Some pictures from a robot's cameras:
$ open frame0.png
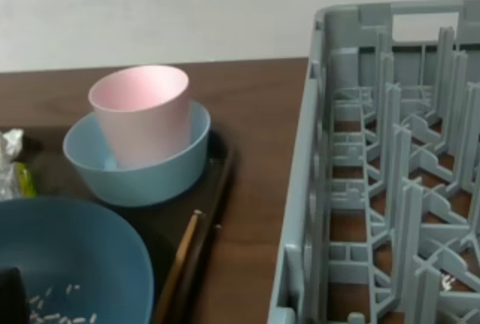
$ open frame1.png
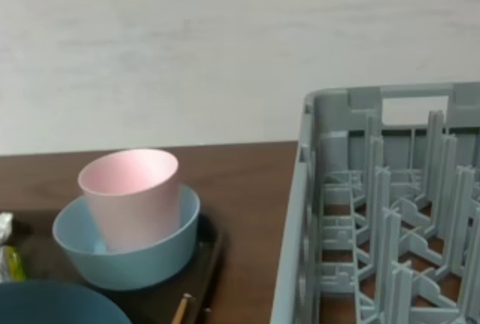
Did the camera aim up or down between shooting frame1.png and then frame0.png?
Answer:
Down.
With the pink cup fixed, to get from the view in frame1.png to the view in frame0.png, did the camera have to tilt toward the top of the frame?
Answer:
No.
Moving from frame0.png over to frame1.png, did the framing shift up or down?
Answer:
Up.
